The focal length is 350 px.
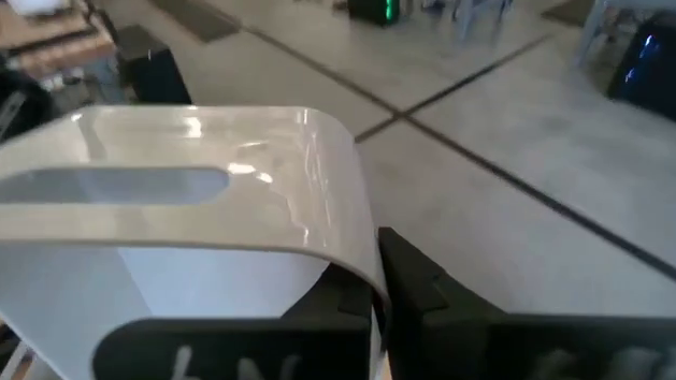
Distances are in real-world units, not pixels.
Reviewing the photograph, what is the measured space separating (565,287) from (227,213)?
1.51m

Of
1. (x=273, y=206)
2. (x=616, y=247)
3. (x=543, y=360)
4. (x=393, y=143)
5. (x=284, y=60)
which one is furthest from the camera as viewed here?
(x=284, y=60)

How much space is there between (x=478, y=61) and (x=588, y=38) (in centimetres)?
69.3

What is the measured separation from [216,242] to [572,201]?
1.81m

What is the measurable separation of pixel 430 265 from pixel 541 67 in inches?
108.72

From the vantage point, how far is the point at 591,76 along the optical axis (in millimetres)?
2220

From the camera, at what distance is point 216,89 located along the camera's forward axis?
238.4 cm

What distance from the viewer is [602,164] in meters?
1.68

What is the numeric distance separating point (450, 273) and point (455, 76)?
4.918 feet

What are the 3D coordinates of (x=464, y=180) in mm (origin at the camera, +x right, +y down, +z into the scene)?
(604, -44, 1666)

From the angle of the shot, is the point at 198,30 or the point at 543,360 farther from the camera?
the point at 198,30

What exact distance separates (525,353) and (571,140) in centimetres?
216.9

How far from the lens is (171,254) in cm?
16.2

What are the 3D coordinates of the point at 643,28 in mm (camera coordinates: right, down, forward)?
(1620, -858, 1857)

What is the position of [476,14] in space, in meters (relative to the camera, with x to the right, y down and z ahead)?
(1.178, -1.496, 2.956)

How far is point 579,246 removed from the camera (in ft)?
4.54

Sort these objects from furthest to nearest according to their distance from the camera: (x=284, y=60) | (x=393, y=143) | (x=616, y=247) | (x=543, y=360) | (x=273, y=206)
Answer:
(x=284, y=60) > (x=393, y=143) > (x=616, y=247) > (x=273, y=206) > (x=543, y=360)

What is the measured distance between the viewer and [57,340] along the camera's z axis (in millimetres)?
134

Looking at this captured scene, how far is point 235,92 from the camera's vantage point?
2.34 m

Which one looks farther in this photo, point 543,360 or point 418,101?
point 418,101

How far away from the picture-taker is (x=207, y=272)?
0.16m

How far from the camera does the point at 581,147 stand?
69.93 inches

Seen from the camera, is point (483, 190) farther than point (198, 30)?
No
